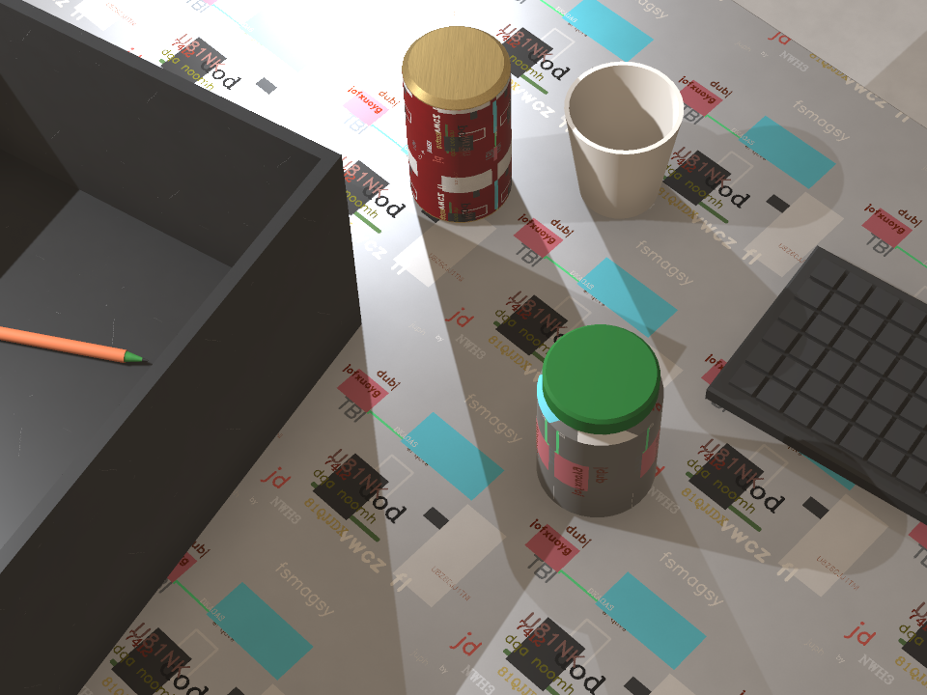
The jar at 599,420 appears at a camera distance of 4ft.
